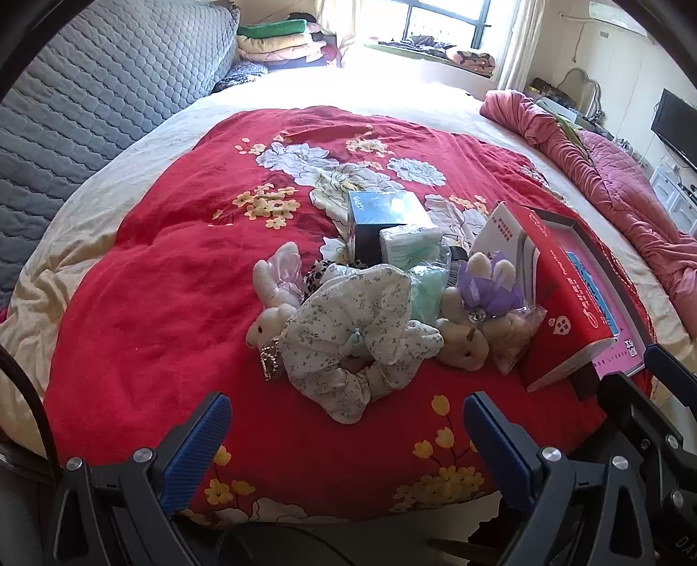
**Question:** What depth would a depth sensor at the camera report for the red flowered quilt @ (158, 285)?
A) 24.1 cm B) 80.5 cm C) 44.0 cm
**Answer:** A) 24.1 cm

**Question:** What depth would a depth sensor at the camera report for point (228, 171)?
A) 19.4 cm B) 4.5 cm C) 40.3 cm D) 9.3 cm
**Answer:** C) 40.3 cm

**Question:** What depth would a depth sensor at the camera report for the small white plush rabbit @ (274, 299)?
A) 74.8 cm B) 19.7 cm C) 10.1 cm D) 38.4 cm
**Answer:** B) 19.7 cm

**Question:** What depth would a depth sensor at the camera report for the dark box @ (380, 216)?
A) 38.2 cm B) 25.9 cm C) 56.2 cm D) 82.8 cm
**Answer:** B) 25.9 cm

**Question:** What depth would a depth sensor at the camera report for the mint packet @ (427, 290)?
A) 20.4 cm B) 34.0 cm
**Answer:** A) 20.4 cm

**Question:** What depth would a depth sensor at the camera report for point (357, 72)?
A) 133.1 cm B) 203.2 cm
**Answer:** A) 133.1 cm

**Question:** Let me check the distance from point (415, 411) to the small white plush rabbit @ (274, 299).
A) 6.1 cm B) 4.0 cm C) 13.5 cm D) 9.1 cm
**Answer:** C) 13.5 cm

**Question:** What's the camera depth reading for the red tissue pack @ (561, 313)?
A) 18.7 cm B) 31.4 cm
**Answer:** A) 18.7 cm

